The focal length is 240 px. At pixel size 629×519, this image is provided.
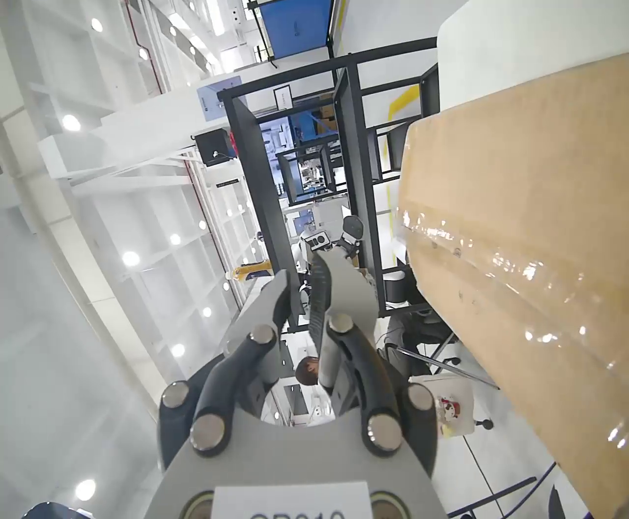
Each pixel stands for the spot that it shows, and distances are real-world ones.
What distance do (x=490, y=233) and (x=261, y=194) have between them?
64.5 cm

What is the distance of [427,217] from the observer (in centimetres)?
26.1

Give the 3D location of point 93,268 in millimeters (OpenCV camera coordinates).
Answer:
(-2169, 100, 2325)

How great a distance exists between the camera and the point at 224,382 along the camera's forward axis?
6.5cm

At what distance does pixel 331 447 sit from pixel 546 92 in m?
0.180

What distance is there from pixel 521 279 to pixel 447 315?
0.154 metres

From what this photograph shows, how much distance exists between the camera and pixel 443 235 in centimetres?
23.0

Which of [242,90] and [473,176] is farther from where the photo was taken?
[242,90]

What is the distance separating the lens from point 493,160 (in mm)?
152

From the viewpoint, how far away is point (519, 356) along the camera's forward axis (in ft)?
0.546

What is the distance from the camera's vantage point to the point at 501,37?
281 millimetres

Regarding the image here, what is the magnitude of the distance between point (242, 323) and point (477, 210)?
0.185 metres

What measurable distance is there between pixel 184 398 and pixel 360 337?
55 mm

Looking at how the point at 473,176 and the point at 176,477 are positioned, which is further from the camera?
the point at 473,176

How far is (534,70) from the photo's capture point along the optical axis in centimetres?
25.0

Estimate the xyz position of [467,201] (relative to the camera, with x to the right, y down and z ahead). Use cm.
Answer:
(12.7, -4.5, 18.6)

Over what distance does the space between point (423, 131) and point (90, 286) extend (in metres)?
3.204

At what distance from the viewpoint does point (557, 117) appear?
0.338 feet

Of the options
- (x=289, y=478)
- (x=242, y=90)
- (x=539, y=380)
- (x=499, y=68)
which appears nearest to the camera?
(x=289, y=478)

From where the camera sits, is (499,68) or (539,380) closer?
(539,380)

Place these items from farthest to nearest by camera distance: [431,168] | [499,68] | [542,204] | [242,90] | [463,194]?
1. [242,90]
2. [499,68]
3. [431,168]
4. [463,194]
5. [542,204]

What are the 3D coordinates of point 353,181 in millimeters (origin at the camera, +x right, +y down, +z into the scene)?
(174, -295, 919)

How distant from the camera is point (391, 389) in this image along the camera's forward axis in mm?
66
